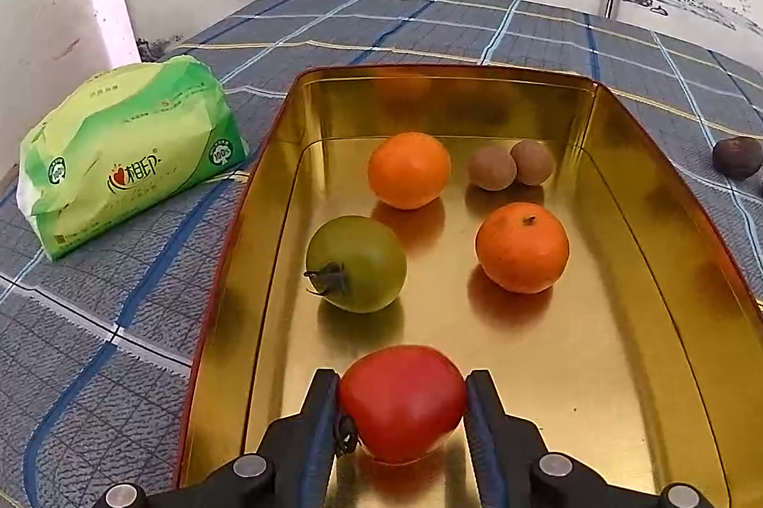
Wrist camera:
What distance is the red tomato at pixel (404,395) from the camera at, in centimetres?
10.4

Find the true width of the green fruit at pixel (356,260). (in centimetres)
3.8

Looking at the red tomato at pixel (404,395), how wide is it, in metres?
0.030

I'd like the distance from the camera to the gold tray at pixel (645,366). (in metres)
0.157

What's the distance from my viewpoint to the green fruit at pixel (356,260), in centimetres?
15.3

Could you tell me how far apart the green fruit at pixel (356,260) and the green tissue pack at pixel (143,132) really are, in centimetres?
14.2

